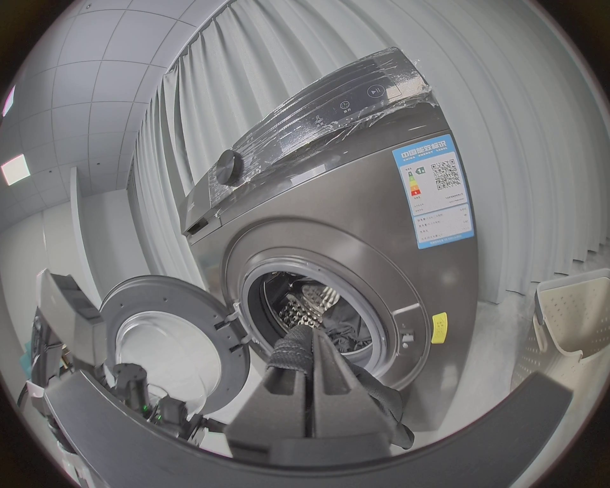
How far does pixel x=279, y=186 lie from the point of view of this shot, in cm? About 22.1 cm.
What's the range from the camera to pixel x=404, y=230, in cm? About 16.7 cm.
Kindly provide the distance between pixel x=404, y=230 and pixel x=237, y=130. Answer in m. About 1.121 m.
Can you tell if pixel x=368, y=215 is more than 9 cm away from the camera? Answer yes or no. Yes.
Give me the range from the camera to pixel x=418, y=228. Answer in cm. About 15.9 cm.
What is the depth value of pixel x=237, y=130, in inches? About 34.0 in.
